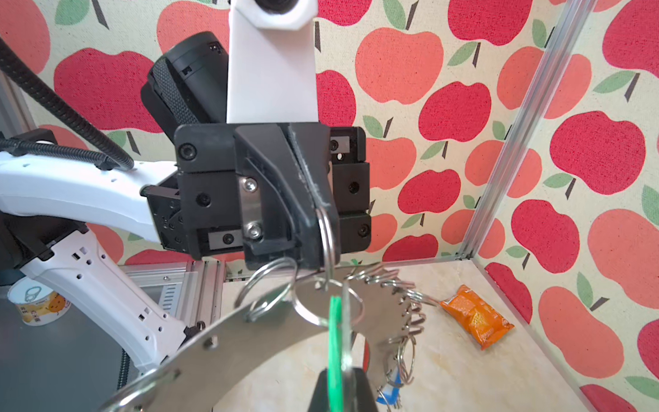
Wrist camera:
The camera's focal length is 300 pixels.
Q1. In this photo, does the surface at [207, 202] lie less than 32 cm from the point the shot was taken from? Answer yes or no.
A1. yes

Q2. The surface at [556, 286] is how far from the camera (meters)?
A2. 0.679 m

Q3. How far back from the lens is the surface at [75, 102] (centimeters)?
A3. 54.4 cm

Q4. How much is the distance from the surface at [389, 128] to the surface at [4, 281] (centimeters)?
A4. 86.9 cm

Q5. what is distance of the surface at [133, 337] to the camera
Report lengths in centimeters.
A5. 39.7 cm

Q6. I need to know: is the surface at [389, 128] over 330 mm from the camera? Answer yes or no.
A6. yes

